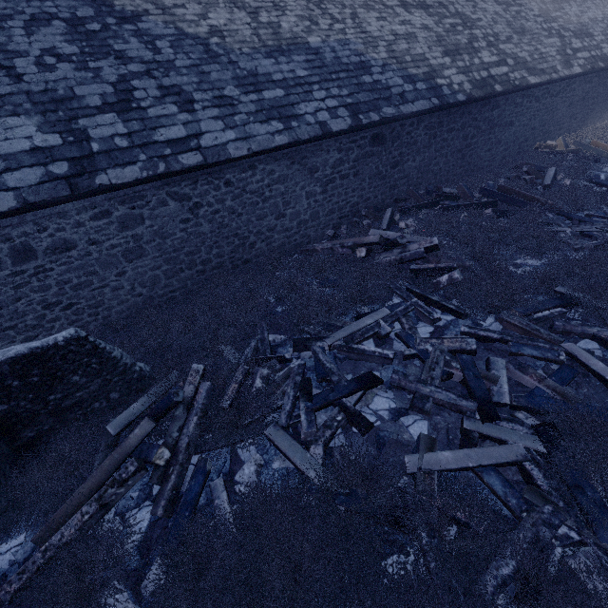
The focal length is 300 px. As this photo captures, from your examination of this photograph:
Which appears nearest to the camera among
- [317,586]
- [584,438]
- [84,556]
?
[317,586]

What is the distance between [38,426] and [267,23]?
32.1 feet

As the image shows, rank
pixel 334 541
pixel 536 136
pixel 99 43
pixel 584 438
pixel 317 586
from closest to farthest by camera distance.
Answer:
pixel 317 586 < pixel 334 541 < pixel 584 438 < pixel 99 43 < pixel 536 136

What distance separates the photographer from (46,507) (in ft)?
11.4

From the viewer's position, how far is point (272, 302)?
640cm

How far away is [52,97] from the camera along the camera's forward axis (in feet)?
17.8

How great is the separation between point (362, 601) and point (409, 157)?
10.1 m

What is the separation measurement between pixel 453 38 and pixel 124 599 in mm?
15352

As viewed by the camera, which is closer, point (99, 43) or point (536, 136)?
point (99, 43)

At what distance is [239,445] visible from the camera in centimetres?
381

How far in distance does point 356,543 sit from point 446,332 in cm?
361

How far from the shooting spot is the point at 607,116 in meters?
16.1

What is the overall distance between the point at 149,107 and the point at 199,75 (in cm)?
144

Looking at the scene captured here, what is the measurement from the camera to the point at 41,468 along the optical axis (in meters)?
3.69

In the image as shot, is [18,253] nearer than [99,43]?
Yes

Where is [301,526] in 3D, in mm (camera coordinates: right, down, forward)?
(-23, 2177, 2971)

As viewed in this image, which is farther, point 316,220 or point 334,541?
point 316,220

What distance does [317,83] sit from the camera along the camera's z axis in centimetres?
759

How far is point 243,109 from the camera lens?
6.65 meters

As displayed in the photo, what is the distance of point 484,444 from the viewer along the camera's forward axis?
3.66 meters

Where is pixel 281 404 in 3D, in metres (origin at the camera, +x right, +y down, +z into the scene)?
(-0.32, 1.45, 4.39)

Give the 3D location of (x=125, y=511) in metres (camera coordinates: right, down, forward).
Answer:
(-2.09, 2.43, 3.56)

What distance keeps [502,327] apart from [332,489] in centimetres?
400
